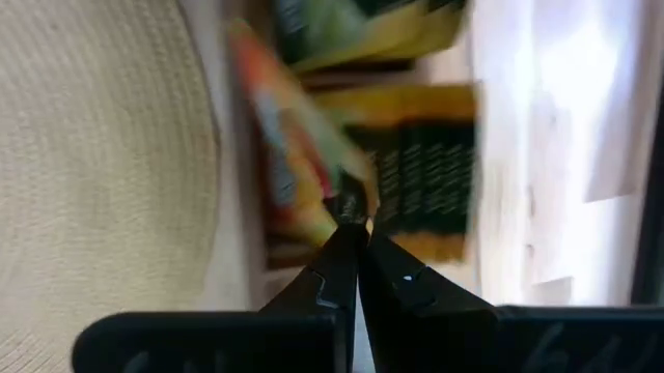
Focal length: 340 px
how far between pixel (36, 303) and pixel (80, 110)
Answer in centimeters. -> Looks like 10.2 cm.
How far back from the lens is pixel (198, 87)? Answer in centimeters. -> Approximately 16.1 cm.
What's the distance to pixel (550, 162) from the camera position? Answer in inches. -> It's 8.4 in away.
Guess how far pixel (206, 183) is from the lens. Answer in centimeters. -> Roughly 17.3 cm from the viewpoint.
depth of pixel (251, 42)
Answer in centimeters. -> The camera is 15.8 cm from pixel (251, 42).
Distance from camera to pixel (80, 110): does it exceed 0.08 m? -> Yep
